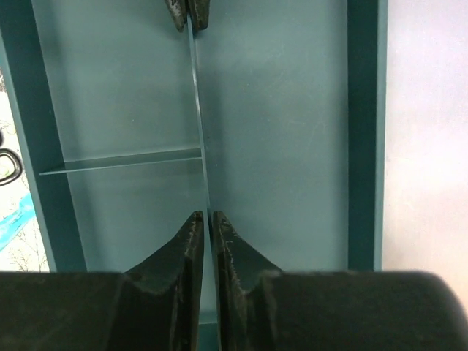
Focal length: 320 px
left/right distance from the fingertips to the teal divided tray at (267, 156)
Answer: 3.1 cm to the right.
Along the approach direction, how far is the teal divided tray past the fingertips?
Answer: 3.3 cm.
